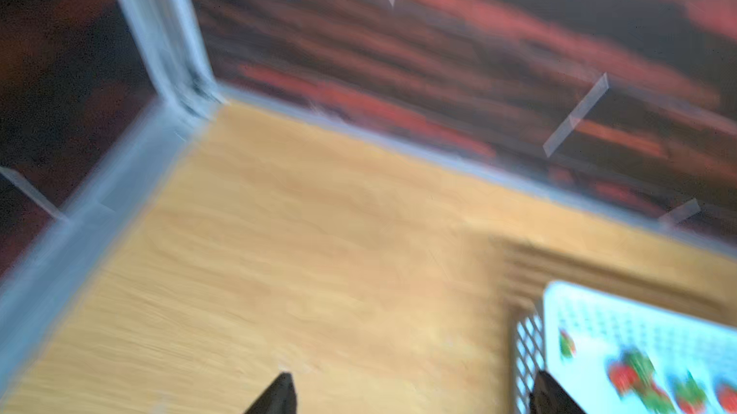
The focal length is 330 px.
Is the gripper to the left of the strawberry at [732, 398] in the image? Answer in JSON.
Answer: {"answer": true}
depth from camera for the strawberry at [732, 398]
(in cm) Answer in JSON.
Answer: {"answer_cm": 34.0}
